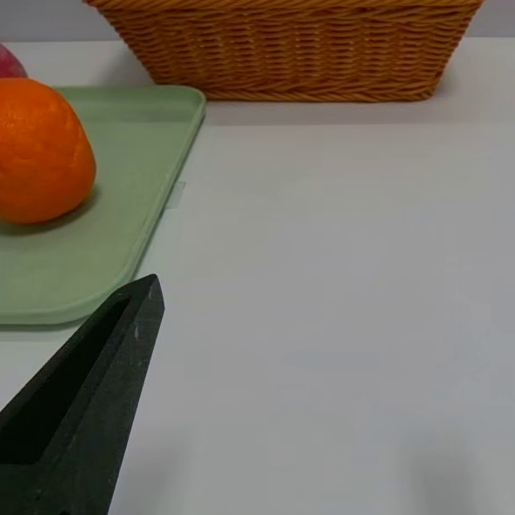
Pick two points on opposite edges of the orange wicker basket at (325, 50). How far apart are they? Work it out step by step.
Physical size ≈ 24.1 cm
Opposite edges: (132, 50), (453, 50)
Apparent size = 453 − 132 = 321 px
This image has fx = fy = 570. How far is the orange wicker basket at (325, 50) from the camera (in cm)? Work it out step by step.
Depth = focal length × physical size / apparent size = 570 × 24.1 / 321 = 42.8 cm
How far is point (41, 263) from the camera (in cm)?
29.6
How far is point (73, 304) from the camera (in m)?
0.264
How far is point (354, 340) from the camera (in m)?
0.254
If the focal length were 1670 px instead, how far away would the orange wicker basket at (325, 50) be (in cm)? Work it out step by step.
Depth = focal length × physical size / apparent size = 1670 × 24.1 / 321 = 125.4 cm
